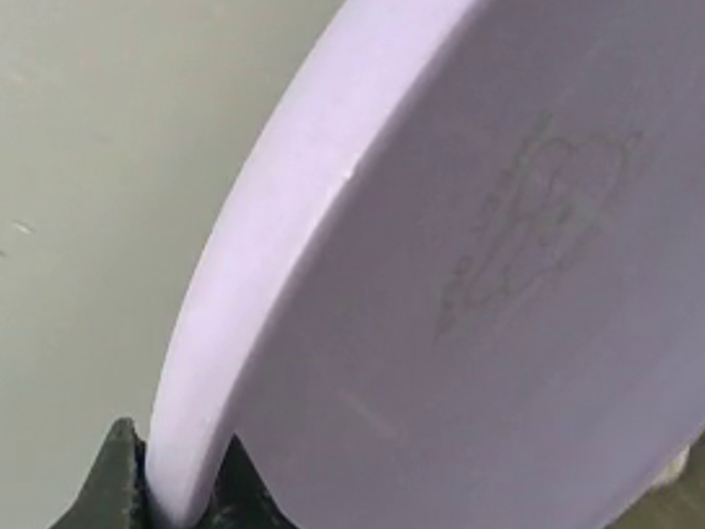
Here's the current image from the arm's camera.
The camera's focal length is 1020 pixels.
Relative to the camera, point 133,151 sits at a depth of 37.1 centimetres.
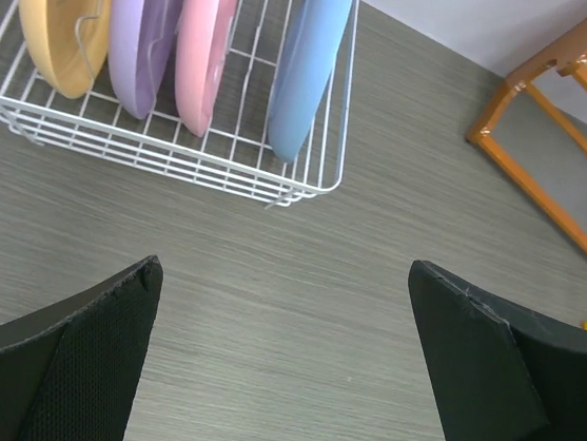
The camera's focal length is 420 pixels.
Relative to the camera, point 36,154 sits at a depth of 39.2 centimetres.
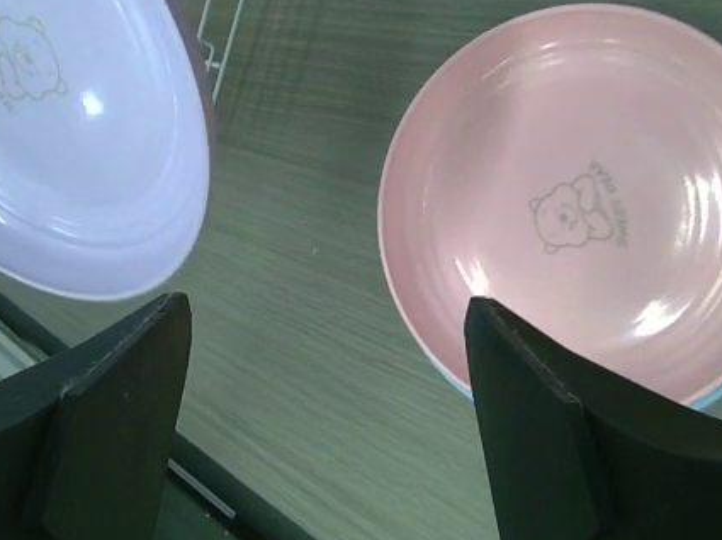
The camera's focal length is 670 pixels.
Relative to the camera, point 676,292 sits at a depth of 30.5 centimetres.
